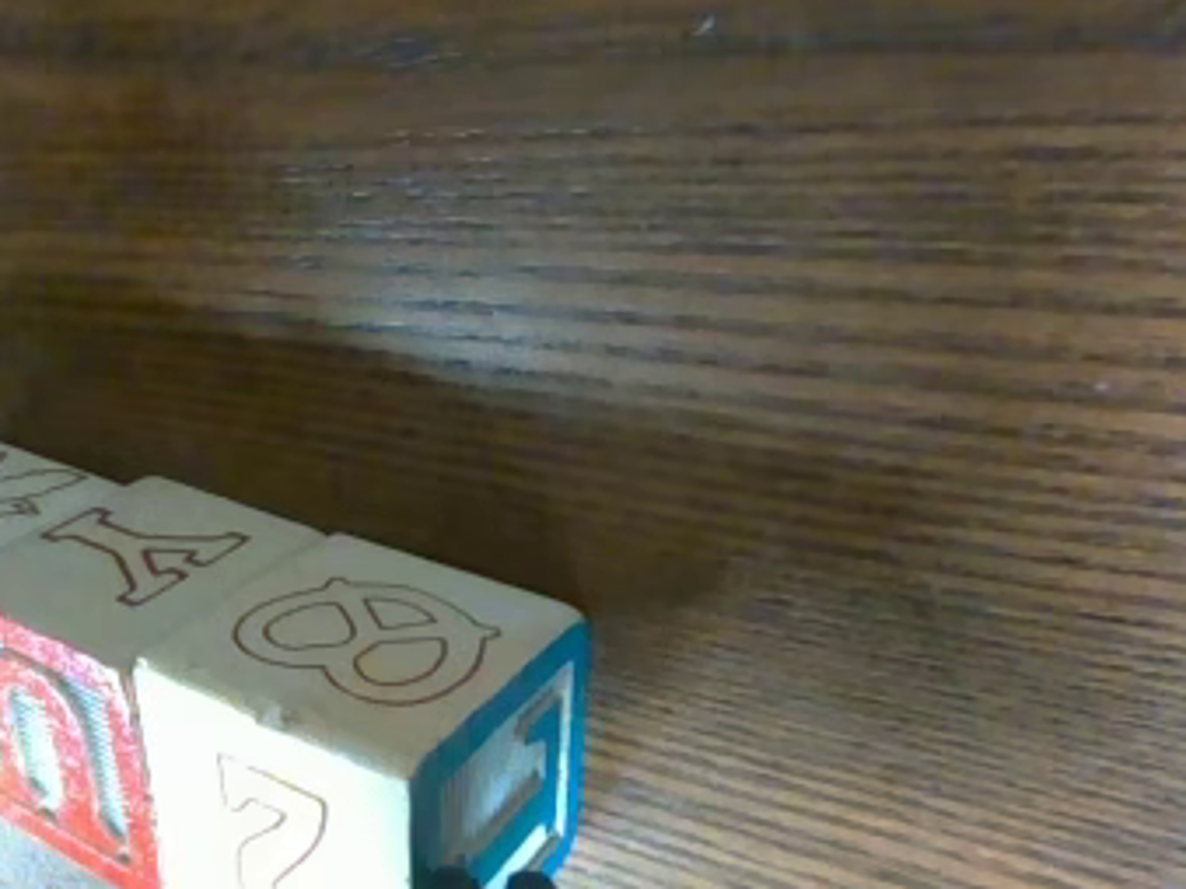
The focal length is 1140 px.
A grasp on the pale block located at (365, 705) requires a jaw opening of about 46 millimetres.
